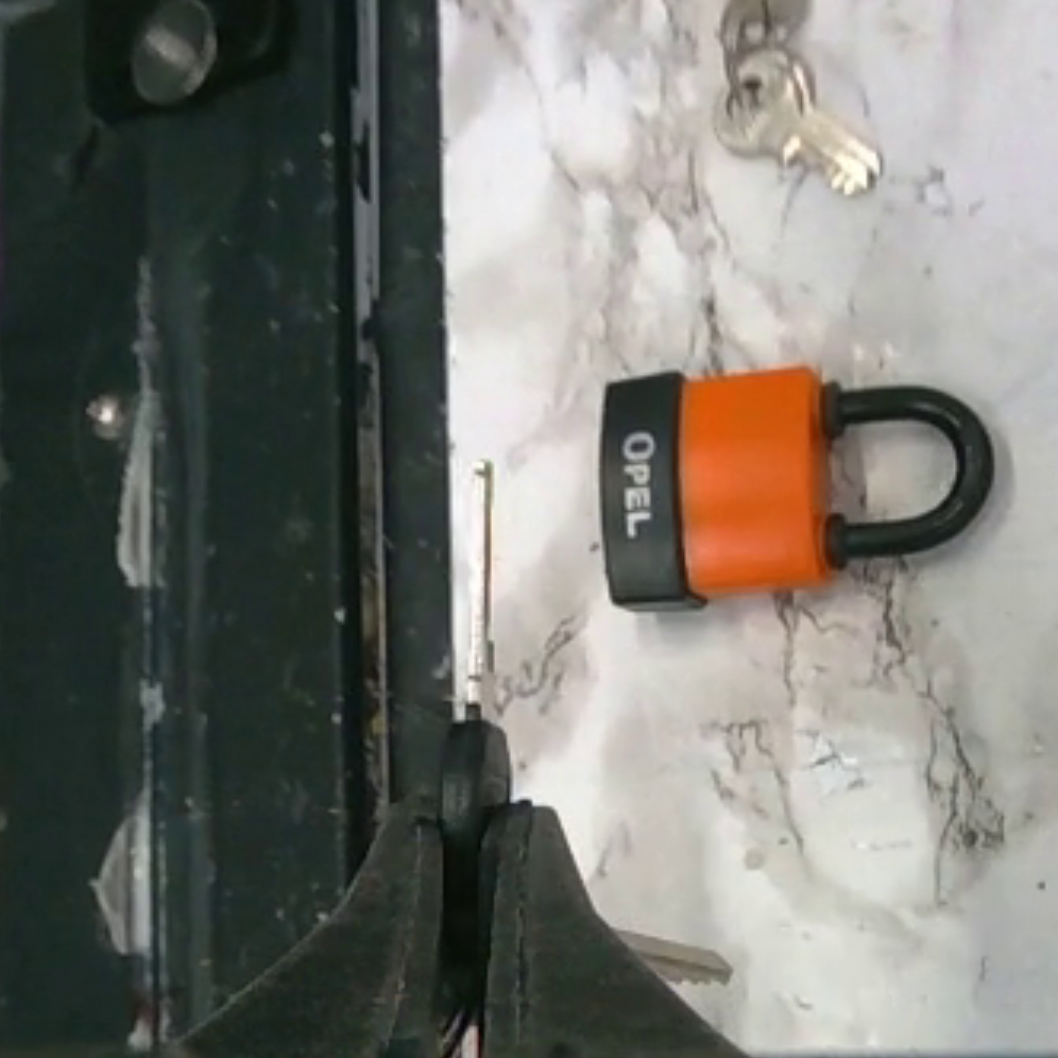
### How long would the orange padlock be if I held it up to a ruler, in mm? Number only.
72

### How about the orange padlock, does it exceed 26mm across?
Yes

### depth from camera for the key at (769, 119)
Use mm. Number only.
259

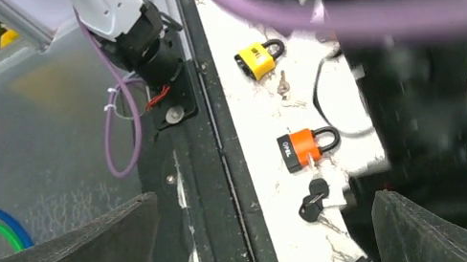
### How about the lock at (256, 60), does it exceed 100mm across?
No

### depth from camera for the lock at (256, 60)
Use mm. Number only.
515

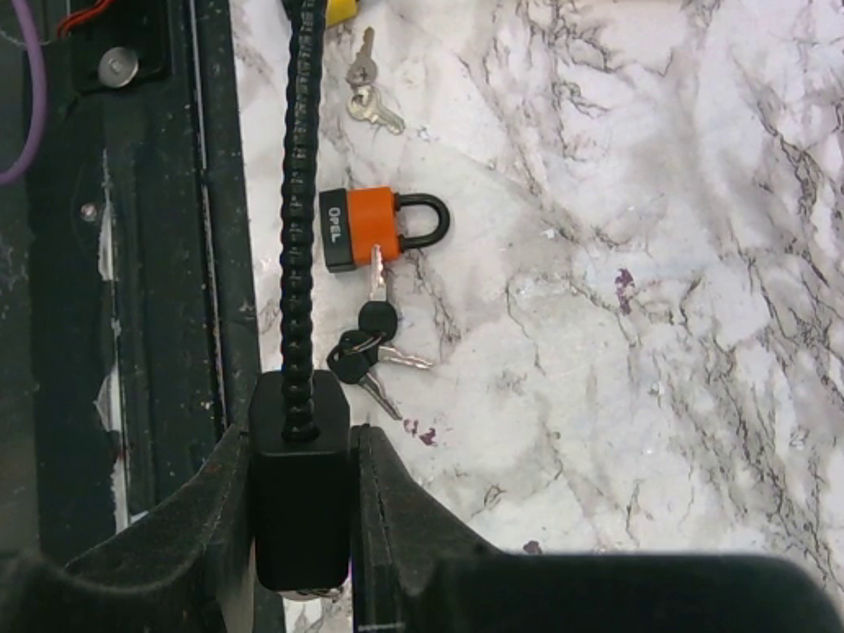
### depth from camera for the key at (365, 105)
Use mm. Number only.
392

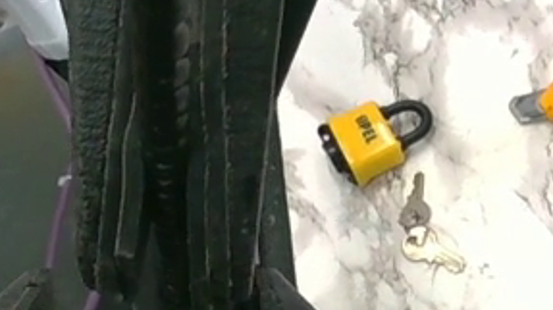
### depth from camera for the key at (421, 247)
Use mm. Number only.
453

